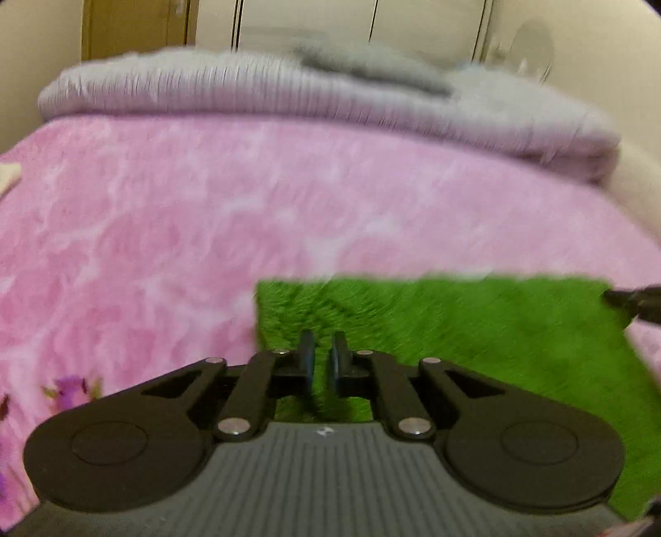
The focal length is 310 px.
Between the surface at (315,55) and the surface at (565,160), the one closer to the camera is the surface at (315,55).
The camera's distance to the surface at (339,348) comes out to 12.1 cm.
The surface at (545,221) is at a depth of 48.5 cm.
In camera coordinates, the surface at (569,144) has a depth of 70.5 cm.
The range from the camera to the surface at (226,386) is 9.0 cm.
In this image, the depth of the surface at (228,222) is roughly 29.8 cm.
